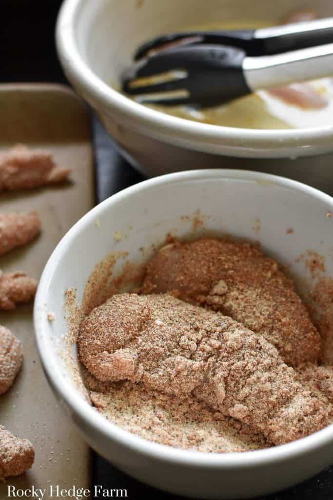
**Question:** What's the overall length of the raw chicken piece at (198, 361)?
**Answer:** 0.115 meters

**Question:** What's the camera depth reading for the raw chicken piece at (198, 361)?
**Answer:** 0.397 meters

